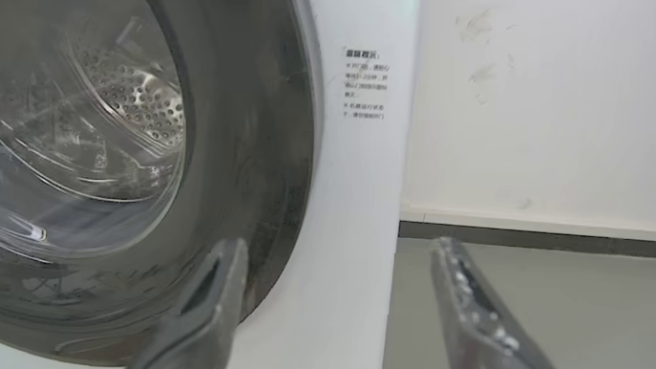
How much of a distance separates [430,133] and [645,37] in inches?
15.86

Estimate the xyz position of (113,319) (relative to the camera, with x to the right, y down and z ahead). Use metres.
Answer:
(-0.200, 0.125, 0.426)

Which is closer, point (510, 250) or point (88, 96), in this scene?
point (88, 96)

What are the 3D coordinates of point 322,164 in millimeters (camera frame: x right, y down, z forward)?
(-5, -15, 372)

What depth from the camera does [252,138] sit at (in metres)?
0.323

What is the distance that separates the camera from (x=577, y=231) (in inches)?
39.58

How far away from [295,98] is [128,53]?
0.196 m

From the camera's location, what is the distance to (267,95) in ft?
1.009

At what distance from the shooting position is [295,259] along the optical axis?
16.43 inches

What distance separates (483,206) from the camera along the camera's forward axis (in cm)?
102.5

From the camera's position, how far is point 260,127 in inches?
12.53

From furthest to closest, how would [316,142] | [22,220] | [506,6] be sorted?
[506,6]
[22,220]
[316,142]

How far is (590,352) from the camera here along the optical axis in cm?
76.6

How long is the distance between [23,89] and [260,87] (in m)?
0.284

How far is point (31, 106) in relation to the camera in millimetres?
457

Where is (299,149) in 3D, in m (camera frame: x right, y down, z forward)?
(-0.019, -0.023, 0.318)

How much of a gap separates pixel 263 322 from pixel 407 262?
585 mm

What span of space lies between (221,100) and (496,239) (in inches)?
34.48

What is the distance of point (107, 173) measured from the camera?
0.468m

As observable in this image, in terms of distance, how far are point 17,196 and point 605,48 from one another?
3.014 feet

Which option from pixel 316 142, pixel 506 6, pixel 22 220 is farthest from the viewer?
pixel 506 6

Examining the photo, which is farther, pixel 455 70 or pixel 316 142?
pixel 455 70

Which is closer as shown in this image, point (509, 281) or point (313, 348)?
point (313, 348)
